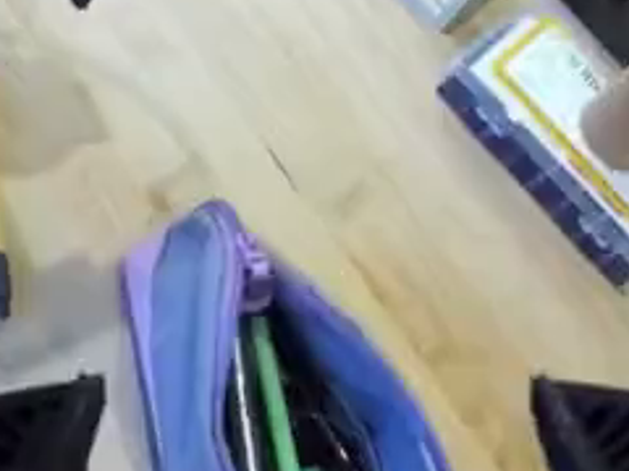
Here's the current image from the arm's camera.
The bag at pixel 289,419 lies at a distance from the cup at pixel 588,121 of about 328 mm.
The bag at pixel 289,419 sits 472 mm from the camera.
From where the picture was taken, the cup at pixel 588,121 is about 669 mm away.
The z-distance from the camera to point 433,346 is 578 mm.
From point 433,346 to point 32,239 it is 241 mm.
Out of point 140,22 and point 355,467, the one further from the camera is point 140,22.
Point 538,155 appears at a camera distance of 653 mm.
